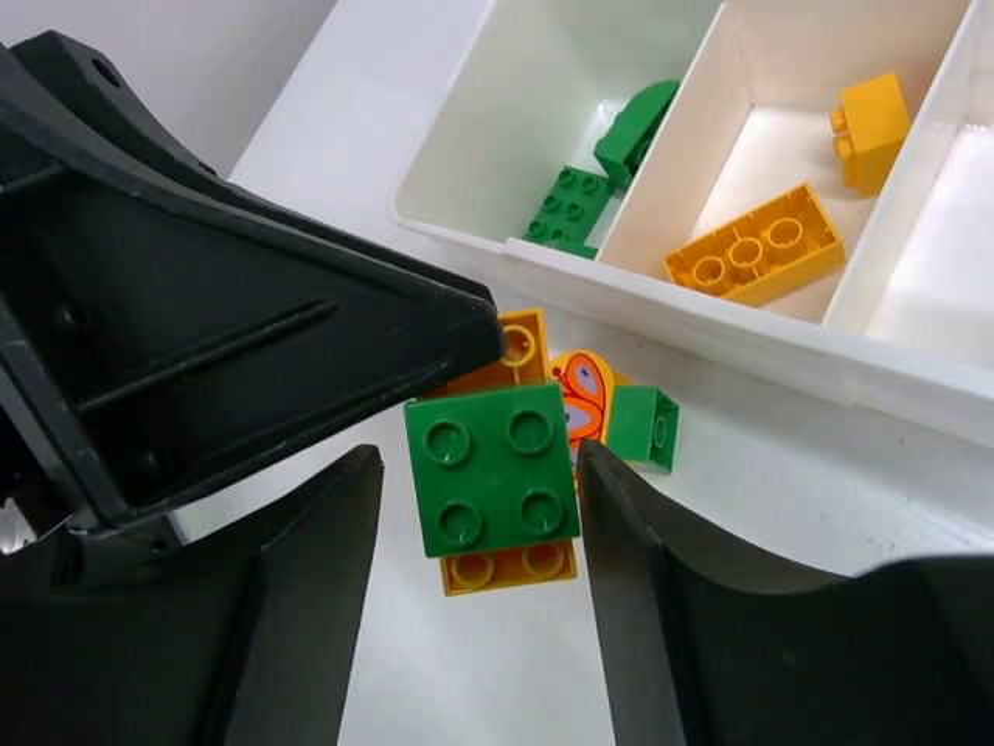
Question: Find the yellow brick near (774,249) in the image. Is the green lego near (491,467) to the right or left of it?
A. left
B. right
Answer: A. left

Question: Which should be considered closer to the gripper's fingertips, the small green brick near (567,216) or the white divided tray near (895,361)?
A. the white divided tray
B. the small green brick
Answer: A. the white divided tray

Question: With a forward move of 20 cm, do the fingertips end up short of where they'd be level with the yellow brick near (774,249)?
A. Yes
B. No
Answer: B. No

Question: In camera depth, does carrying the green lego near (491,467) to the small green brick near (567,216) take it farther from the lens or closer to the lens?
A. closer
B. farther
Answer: B. farther

